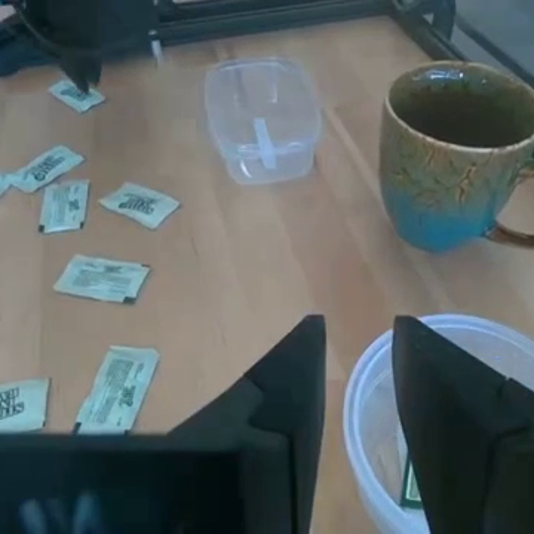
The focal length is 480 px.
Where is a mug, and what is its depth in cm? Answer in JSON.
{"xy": [465, 116], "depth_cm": 34.7}
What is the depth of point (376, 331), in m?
0.329
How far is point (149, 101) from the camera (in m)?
0.514
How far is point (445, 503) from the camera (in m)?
0.078
